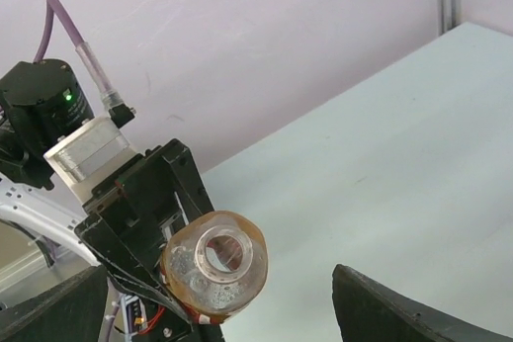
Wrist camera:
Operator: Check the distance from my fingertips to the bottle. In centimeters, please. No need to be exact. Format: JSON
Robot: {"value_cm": 7}
